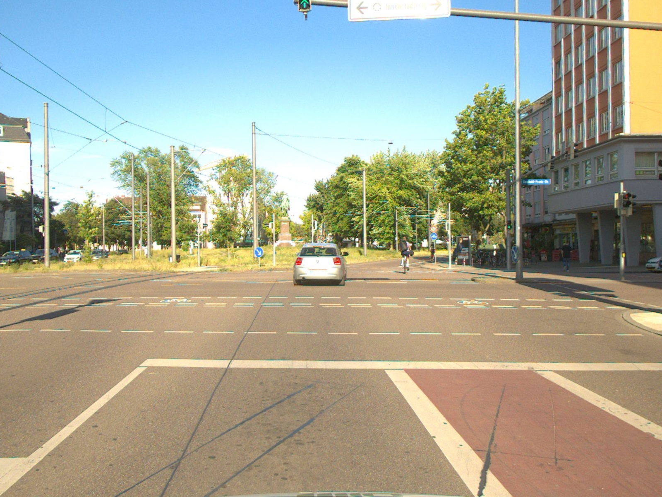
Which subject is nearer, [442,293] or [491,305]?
[491,305]

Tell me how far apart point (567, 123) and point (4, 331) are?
50463 mm

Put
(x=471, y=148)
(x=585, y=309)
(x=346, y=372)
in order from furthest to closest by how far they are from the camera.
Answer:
(x=471, y=148) → (x=585, y=309) → (x=346, y=372)

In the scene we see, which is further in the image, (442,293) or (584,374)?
(442,293)

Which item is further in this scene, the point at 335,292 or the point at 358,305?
the point at 335,292

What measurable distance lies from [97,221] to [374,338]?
4580cm

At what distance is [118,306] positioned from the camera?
1529 centimetres

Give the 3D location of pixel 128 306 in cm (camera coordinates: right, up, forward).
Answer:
(-469, -128, 1540)

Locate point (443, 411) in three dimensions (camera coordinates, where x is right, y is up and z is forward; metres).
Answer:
(1.05, -1.45, 6.28)

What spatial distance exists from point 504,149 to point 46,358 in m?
60.0

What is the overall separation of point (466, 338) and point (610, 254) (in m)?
45.8

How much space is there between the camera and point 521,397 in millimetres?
6768

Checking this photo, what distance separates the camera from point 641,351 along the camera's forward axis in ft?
32.1

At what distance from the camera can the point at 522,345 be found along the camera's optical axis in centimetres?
1025

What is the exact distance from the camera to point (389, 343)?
33.3ft

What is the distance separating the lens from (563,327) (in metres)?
12.2

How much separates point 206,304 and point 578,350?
29.4 ft

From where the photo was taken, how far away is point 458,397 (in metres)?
6.70

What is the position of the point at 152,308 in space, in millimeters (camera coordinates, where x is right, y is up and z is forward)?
(-4004, -1286, 14887)

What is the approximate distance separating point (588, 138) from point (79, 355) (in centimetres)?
4775

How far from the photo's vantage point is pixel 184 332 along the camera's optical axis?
11203 millimetres

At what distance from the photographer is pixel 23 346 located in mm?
9445

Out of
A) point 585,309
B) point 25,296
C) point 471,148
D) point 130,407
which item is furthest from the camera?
point 471,148
